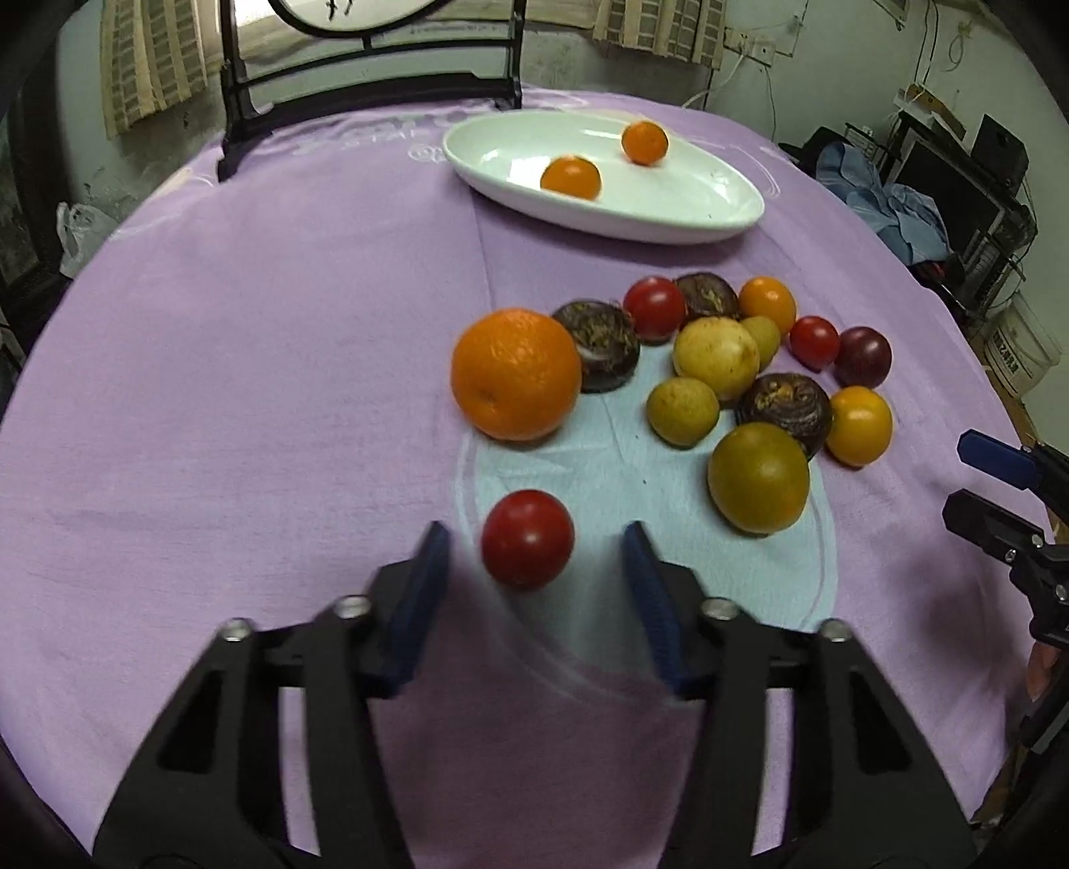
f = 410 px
> How must the small red tomato located at (527,538) translate in the camera frame (left/right, up/down, forward/back) to arrive where the big orange located at (514,374) is?
0.004 m to the left; 0.046 m up; 0.017 m forward.
> Is the small red tomato located at (527,538) too wide to fit between gripper fingers opened all the way to 0.015 m? Write 1 for yes and 0 for no.
1
